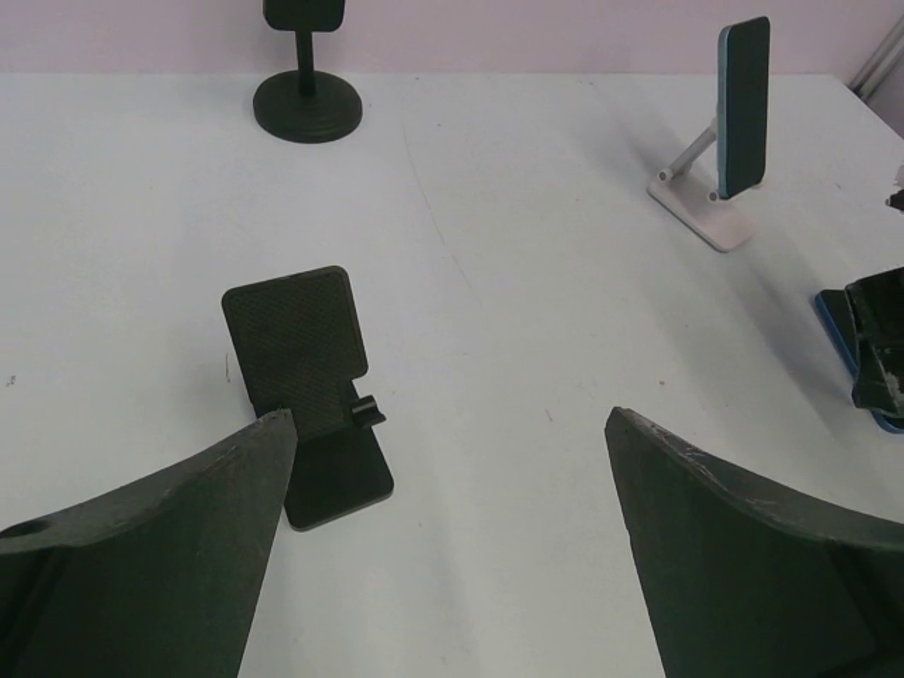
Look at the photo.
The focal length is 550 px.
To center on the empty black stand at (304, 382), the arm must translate left.
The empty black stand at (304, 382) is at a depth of twelve inches.
